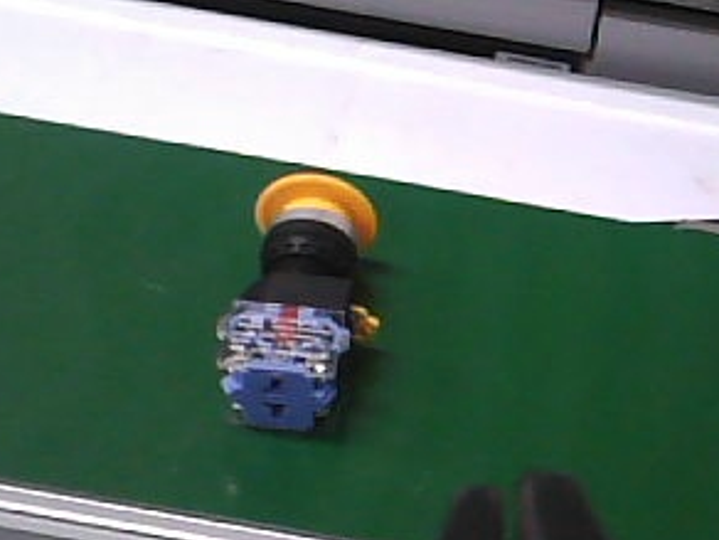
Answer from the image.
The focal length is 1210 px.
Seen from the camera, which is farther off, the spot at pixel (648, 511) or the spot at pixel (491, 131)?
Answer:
spot at pixel (491, 131)
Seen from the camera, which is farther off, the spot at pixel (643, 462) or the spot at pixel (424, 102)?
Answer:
spot at pixel (424, 102)
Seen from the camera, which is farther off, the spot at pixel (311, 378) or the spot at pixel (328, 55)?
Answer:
spot at pixel (328, 55)
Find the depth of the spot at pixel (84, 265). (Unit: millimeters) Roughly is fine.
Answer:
397
